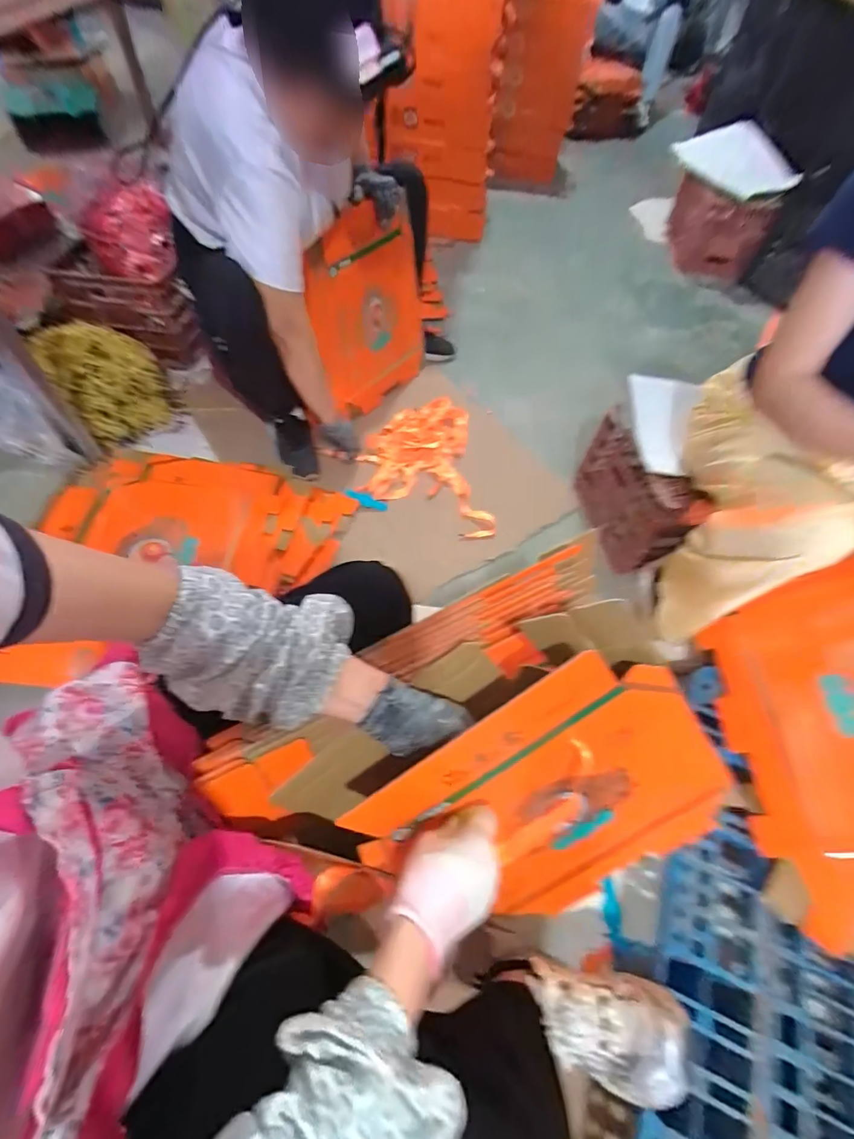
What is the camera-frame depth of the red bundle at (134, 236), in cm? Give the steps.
Edges: (137, 178), (136, 281)
Actual span parallel to the image plane: about 29.4 cm
Apparent span = sqrt((137 - 136)^2 + (281 - 178)^2) = 103 px
Focal length: about 460 px
Distance = focal length * actual span / apparent span = 460 * 29.4 / 103 = 131.3 cm
